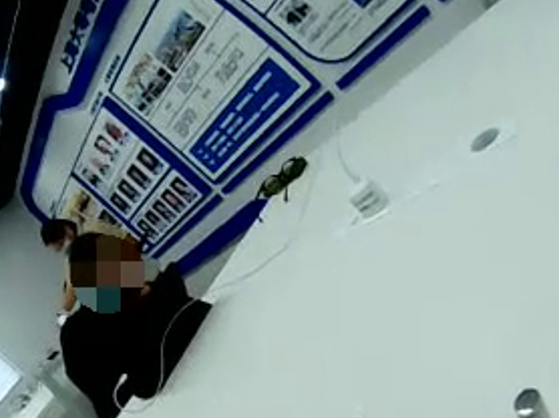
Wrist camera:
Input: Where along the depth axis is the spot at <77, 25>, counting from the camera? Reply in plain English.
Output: It's 2.59 meters away.
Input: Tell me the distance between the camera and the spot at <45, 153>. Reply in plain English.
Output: Its depth is about 3.65 meters.
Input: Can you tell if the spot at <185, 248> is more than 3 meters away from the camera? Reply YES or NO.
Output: YES.
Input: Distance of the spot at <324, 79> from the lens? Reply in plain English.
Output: That's 2.32 meters.
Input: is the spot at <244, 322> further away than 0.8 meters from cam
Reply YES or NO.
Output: NO.
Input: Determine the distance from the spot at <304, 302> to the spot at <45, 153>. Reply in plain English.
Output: About 3.95 meters.
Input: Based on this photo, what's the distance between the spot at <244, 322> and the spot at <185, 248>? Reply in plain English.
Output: About 3.27 meters, straight-line.
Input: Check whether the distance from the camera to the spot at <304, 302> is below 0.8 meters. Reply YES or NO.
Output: YES.
